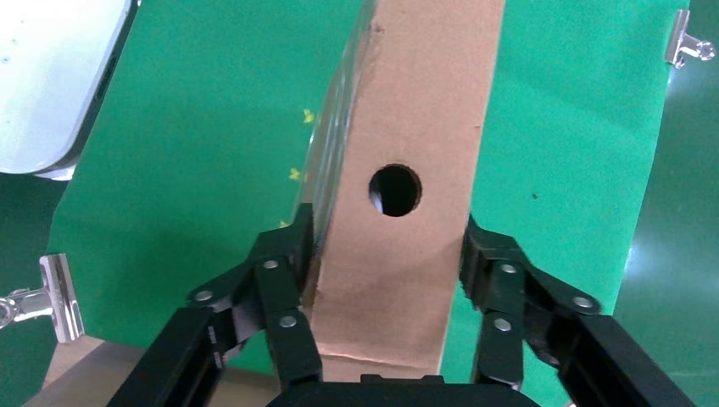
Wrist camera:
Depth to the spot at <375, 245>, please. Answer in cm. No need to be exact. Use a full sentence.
The spot at <375, 245> is at a depth of 13 centimeters.
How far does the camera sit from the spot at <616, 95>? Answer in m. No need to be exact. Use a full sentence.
The distance between the lens and the spot at <616, 95> is 0.45 meters.
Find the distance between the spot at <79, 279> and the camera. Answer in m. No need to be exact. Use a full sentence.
The distance between the lens and the spot at <79, 279> is 0.33 meters.
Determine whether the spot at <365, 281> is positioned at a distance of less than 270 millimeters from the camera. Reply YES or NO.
YES
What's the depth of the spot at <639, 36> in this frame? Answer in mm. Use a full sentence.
Looking through the camera, the spot at <639, 36> is about 453 millimeters away.
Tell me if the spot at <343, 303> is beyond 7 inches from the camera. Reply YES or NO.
NO
